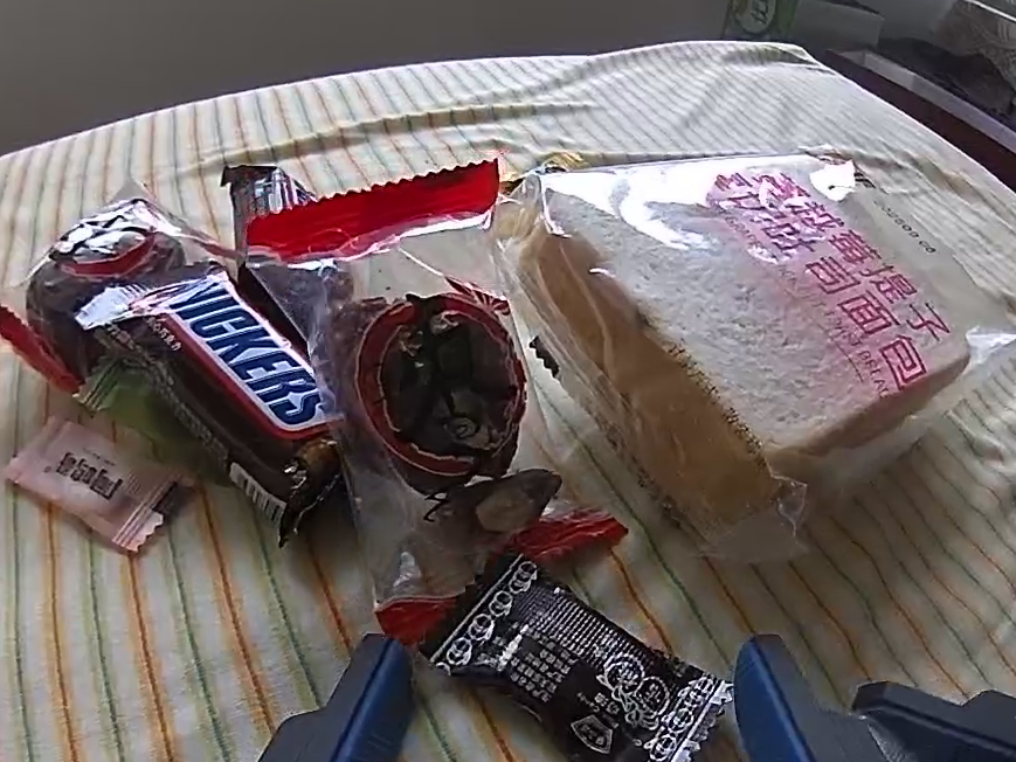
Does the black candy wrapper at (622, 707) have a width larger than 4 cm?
No.
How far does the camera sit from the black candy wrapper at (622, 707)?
12 cm.
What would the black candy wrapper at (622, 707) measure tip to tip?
5 cm.
